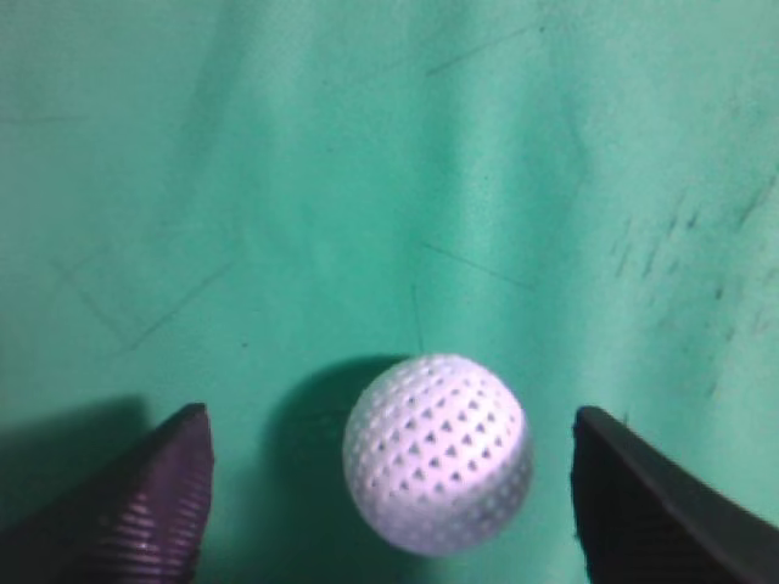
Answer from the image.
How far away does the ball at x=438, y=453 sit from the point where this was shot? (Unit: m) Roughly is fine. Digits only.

0.11

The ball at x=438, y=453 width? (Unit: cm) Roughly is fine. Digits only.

4

